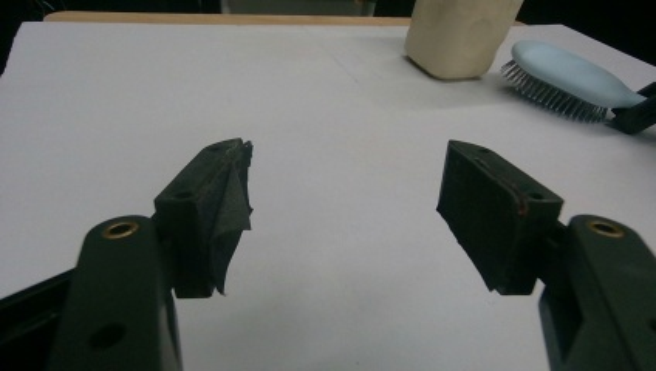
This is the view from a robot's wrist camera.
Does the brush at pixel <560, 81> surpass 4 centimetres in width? Yes
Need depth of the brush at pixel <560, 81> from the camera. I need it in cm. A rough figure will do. 33 centimetres
